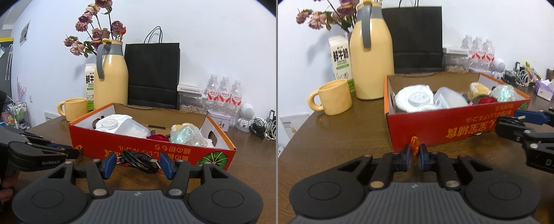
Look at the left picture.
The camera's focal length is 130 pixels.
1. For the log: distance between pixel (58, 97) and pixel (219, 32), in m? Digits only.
1.214
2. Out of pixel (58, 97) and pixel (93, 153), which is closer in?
pixel (93, 153)
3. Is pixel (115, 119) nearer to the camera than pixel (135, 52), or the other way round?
pixel (115, 119)
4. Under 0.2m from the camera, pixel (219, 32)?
No.
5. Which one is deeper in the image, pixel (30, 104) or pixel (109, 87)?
pixel (30, 104)
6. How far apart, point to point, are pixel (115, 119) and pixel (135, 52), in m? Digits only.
0.357
